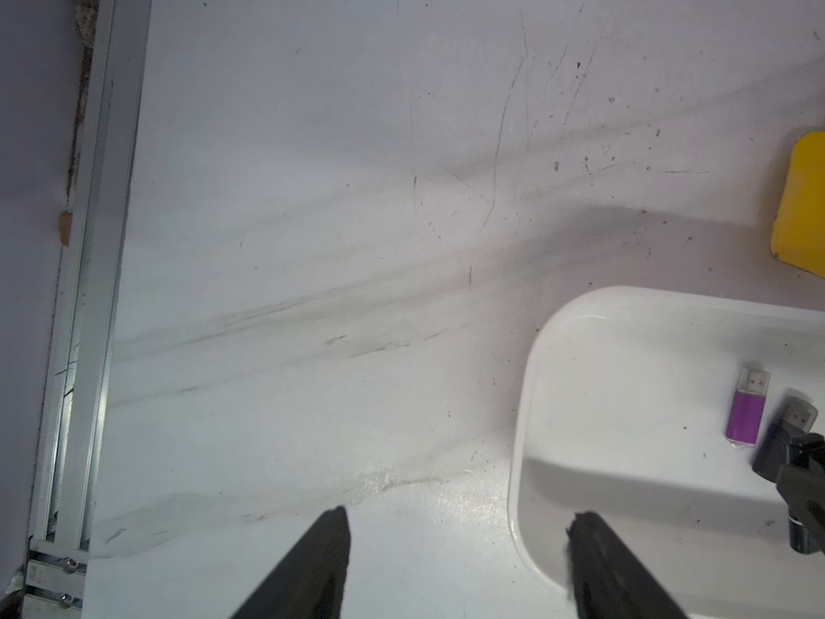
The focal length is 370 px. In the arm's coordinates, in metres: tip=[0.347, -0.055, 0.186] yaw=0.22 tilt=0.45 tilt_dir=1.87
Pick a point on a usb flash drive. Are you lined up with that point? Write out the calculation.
Usb flash drive: pixel (748, 406)
Where the gripper would land: (474, 395)
Gap right in the picture ≈ 0.181 m
Gap up in the picture ≈ -0.005 m
Picture right, in the arm's axes = (cos(yaw), sin(yaw)) = (cos(0.22), sin(0.22)) = (0.976, 0.218)
Picture up, in the arm's axes = (-sin(yaw), cos(yaw)) = (-0.218, 0.976)
Move = gap right × picture right + gap up × picture up = 0.181 × (0.976, 0.218) + (-0.005) × (-0.218, 0.976) = (0.178, 0.035) m
Goal = tip + move = (0.347, -0.055) + (0.178, 0.035) = (0.525, -0.020) m
Length of the move = √(0.178² + 0.035²) = 0.181 m
Lined up (within 0.02 m)? 0.181 ≥ 0.02, so no
